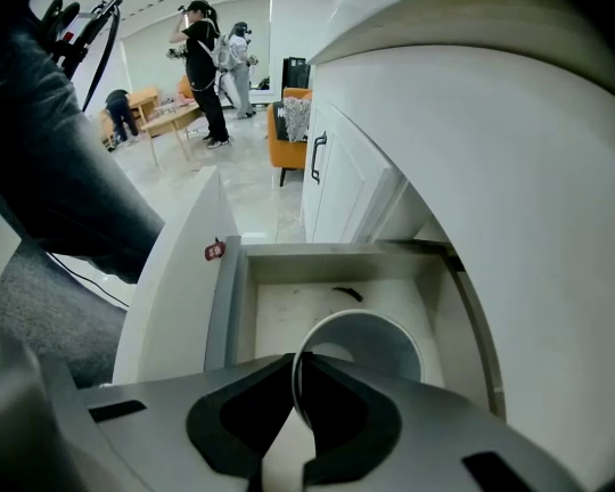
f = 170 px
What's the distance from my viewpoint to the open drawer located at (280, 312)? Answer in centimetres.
17.5 centimetres
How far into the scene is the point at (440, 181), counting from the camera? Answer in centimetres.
8.1 centimetres
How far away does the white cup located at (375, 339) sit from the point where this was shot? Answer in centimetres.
10.6 centimetres
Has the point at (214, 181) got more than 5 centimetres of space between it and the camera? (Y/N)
Y
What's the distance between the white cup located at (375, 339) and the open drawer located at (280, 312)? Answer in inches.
4.1 inches
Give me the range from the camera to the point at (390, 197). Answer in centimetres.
15.2 centimetres
